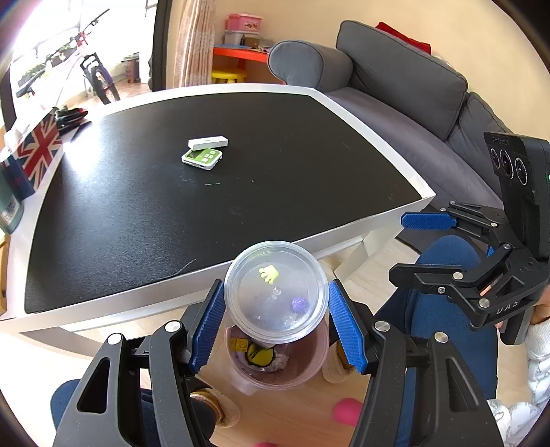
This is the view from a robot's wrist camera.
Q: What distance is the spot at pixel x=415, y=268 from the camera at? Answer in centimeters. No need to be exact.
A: 12 cm
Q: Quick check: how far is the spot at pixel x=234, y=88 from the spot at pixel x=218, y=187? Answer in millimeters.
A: 406 mm
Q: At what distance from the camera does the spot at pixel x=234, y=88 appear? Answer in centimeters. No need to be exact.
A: 46 cm
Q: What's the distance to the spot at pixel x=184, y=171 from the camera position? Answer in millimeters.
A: 243 mm
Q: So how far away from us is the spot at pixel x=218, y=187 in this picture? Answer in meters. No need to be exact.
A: 0.24 m
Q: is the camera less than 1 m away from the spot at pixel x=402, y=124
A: Yes
